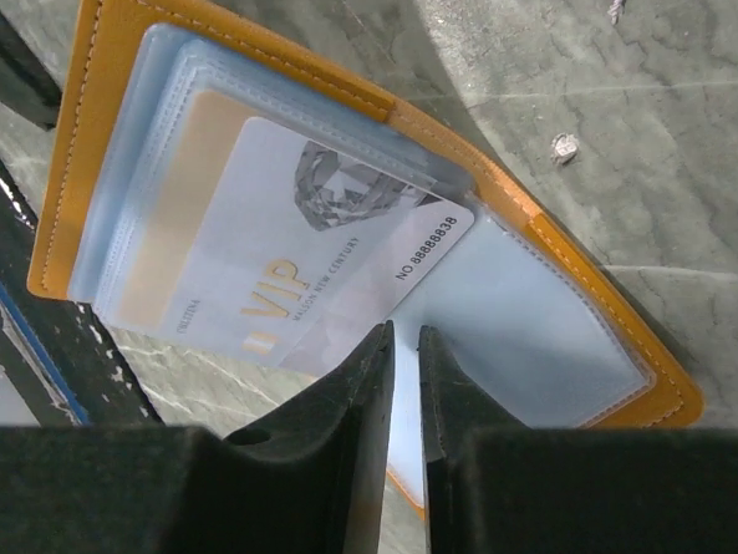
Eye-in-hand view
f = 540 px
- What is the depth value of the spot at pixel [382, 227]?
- 5.1 inches.
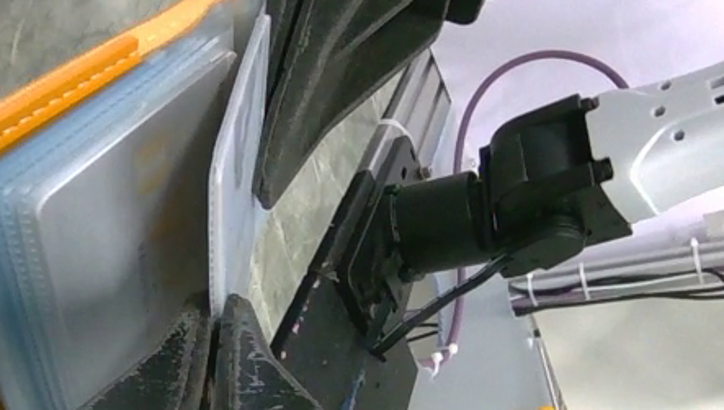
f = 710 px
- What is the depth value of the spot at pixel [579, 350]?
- 43.8 inches.
